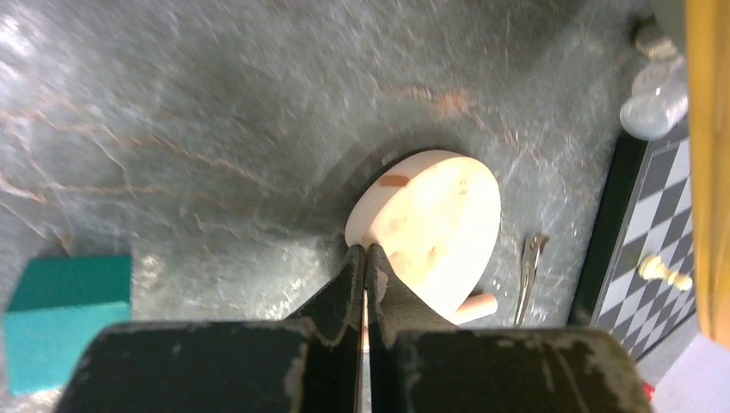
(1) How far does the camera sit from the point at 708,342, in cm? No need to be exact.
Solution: It's about 70cm away.
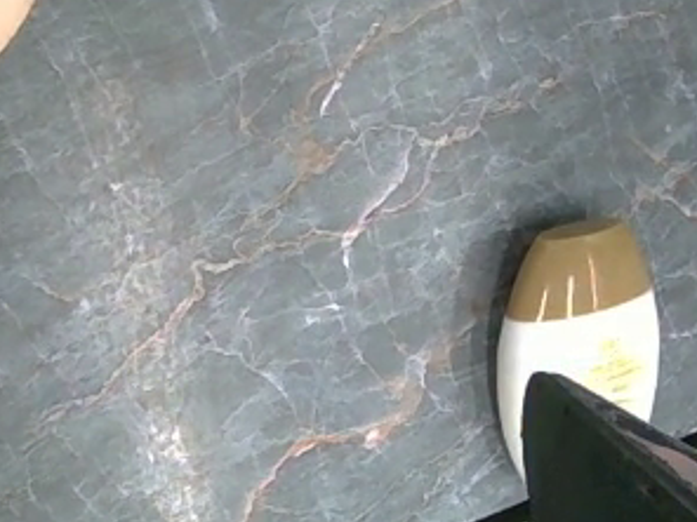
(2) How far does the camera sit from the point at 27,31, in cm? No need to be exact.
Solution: It's about 25cm away.
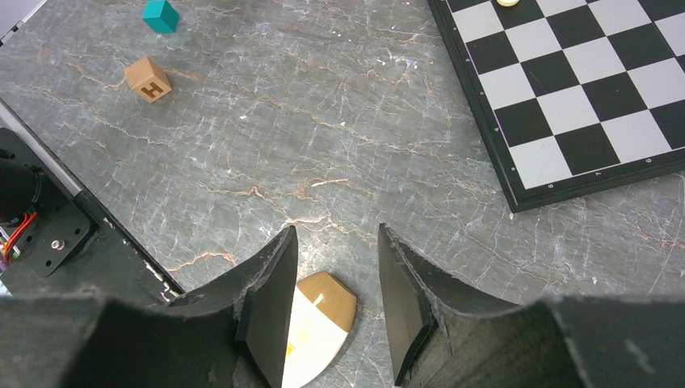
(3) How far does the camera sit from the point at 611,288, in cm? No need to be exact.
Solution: It's about 25cm away.
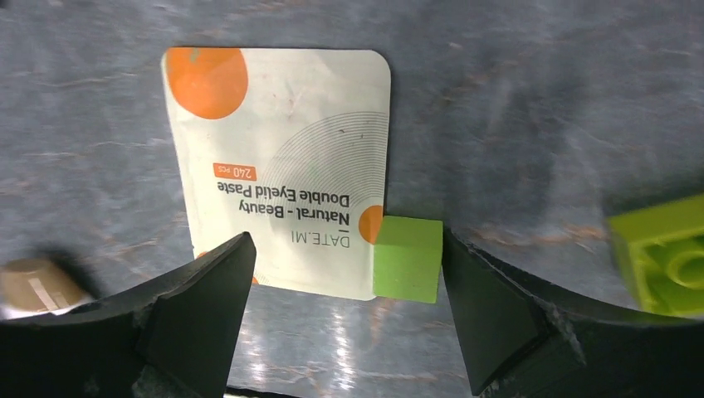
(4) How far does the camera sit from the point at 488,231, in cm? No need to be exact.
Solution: It's about 15cm away.
